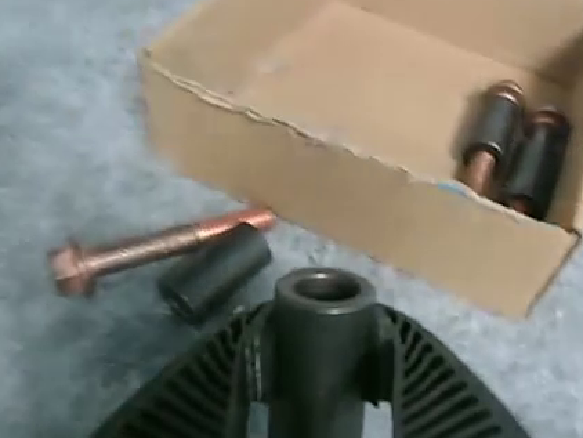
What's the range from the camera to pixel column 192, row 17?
22.3 cm.
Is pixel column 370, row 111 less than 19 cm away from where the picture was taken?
No.
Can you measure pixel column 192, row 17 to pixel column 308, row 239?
8.9 cm.
